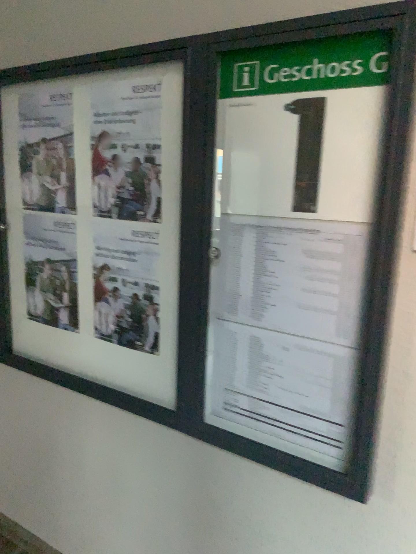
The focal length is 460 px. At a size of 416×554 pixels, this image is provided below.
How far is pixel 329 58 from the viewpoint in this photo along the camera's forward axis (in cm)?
107

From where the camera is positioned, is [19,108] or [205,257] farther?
[19,108]

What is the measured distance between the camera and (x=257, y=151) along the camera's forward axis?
121cm

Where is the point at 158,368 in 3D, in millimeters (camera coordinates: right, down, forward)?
(-160, 317, 1508)

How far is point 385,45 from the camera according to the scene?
39.1 inches

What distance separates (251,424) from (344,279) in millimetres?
513

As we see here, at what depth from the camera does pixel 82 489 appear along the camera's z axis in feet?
5.97

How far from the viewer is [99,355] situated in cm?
165

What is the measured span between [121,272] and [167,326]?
0.79 ft

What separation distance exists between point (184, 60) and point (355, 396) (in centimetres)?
98

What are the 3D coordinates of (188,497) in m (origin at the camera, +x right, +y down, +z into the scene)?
(-0.06, 0.75, 1.51)

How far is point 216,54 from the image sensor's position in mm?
1213

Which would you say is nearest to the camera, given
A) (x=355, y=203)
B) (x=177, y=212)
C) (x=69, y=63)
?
(x=355, y=203)

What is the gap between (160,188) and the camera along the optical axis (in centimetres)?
140

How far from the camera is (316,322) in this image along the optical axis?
118cm

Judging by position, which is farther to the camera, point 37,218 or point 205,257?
point 37,218

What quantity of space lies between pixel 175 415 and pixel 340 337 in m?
0.59

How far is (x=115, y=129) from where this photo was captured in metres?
1.47

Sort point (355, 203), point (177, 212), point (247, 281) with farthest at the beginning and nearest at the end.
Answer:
point (177, 212) → point (247, 281) → point (355, 203)

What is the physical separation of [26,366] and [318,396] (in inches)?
47.3

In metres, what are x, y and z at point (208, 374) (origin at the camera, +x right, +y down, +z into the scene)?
(0.00, 0.31, 1.39)

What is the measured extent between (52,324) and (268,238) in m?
0.98

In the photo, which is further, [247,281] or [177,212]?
[177,212]
